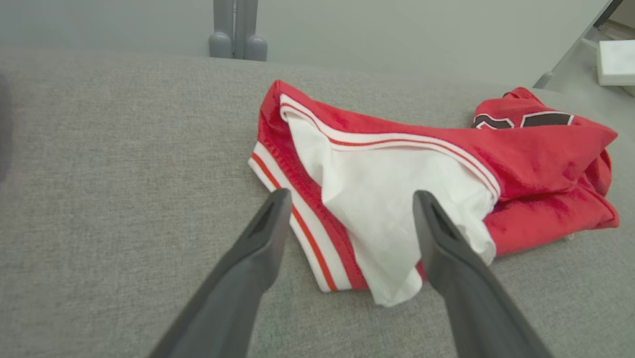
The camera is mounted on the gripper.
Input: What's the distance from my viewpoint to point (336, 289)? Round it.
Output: 16 centimeters
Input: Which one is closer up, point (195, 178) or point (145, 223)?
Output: point (145, 223)
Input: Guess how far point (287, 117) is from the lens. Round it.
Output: 19 centimeters
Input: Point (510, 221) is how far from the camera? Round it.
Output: 18 centimeters
